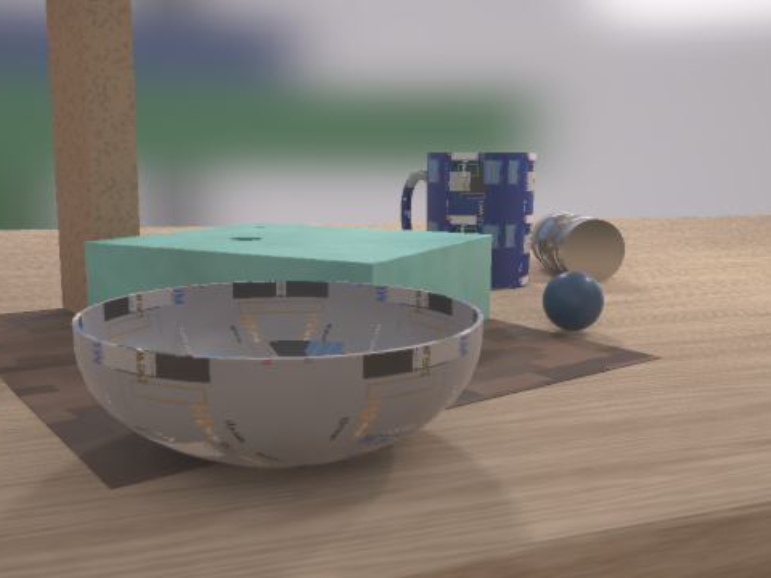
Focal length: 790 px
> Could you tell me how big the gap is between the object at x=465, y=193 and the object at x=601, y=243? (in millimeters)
31
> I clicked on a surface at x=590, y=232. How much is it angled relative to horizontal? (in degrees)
90
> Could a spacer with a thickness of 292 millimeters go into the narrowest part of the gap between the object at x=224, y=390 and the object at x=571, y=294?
no
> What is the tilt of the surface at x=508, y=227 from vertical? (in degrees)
1
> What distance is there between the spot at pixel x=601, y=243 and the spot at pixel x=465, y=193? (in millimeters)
151
